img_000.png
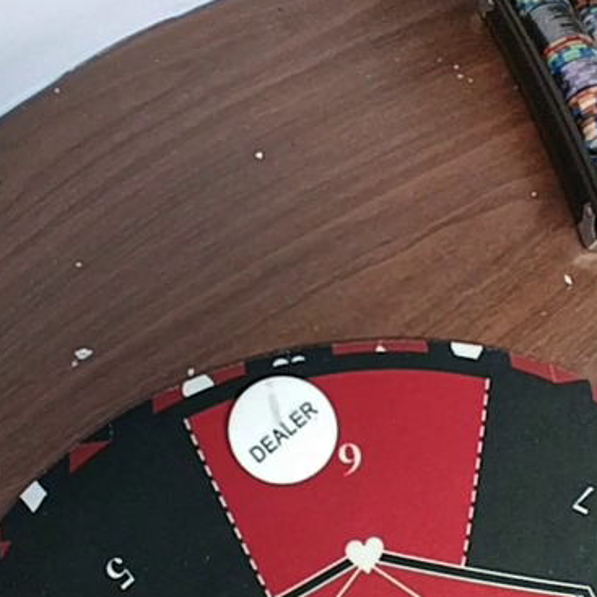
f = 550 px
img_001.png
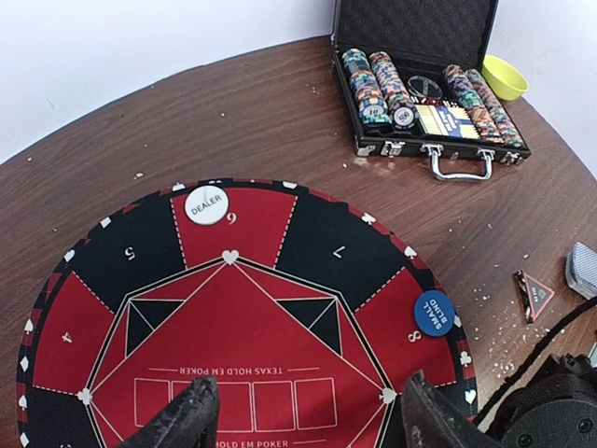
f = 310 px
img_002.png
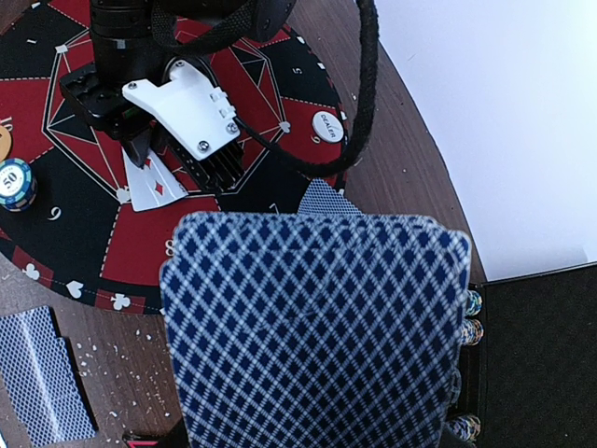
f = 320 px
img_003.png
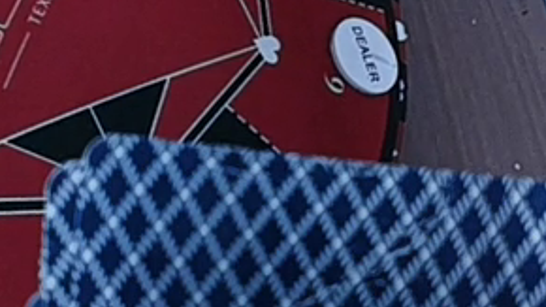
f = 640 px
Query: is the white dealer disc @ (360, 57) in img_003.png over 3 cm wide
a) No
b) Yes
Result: b
